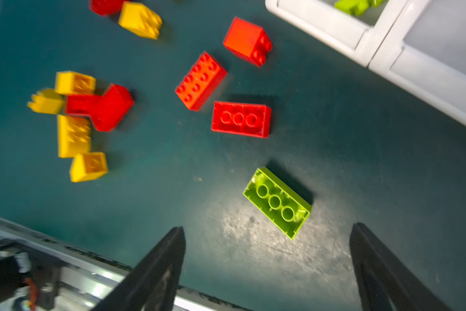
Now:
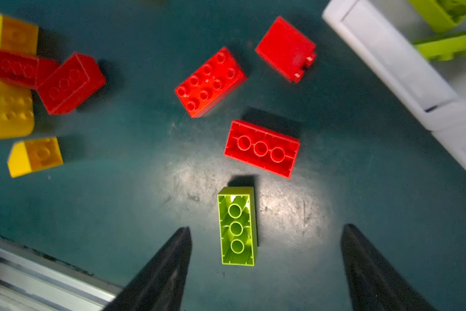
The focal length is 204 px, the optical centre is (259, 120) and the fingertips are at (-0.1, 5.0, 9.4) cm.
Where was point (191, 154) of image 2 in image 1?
[193, 142]
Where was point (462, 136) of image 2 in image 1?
[383, 57]
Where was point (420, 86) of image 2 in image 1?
[342, 31]
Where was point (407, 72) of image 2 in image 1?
[331, 24]
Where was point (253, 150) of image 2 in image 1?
[233, 121]
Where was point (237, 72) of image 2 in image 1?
[216, 66]
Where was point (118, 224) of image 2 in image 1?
[146, 216]
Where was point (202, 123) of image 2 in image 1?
[200, 116]
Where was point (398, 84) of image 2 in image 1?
[328, 36]
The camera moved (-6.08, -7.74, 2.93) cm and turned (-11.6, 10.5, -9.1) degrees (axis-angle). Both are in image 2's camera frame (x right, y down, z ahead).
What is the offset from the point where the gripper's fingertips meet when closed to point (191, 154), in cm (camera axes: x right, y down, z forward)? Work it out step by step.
Match in image 1: (193, 142)
Lens distortion: small
With the camera's turn undone = (193, 142) rotated by (11.6, -10.5, 9.1) degrees = (149, 86)
Shift in y = 86 - 154 = -68 px
Pixels from centre = 86 - 120 = -34 px
Depth = (focal length * move down - pixels from centre * move ahead) / shift = (204 * (-7.74) - (-34) * 2.93) / (-68) = (-1578.96 - (-99.62)) / (-68) = -1479.34 / (-68) = 21.8 cm
Right of the camera = (x - centre x) * depth / focal length = (191 - 259) * 21.8 / 204 = -7.3 cm
Down from the camera = (y - centre y) * depth / focal length = (154 - 120) * 21.8 / 204 = 3.6 cm
From the fingertips = (right, down, depth) - fingertips = (-7.3, 3.6, 21.8) - (-0.1, 5.0, 9.4) = (-7.2, -1.4, 12.4) cm
Would the fingertips close on that exact spot? no
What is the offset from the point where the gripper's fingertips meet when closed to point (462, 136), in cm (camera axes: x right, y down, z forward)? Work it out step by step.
Match in image 1: (383, 57)
Lens distortion: small
With the camera's turn undone = (383, 57) rotated by (11.6, -10.5, 9.1) degrees = (354, 35)
Shift in x = 354 - 462 = -108 px
Pixels from centre = 354 - 259 = 95 px
Depth = (focal length * move right - pixels from centre * move ahead) / shift = (204 * (-6.08) - 95 * 2.93) / (-108) = (-1240.32 - 278.35) / (-108) = -1518.67 / (-108) = 14.1 cm
Right of the camera = (x - centre x) * depth / focal length = (462 - 259) * 14.1 / 204 = 14.0 cm
Down from the camera = (y - centre y) * depth / focal length = (136 - 120) * 14.1 / 204 = 1.1 cm
From the fingertips = (right, down, depth) - fingertips = (14.0, 1.1, 14.1) - (-0.1, 5.0, 9.4) = (14.1, -3.9, 4.7) cm
Would the fingertips close on that exact spot? no
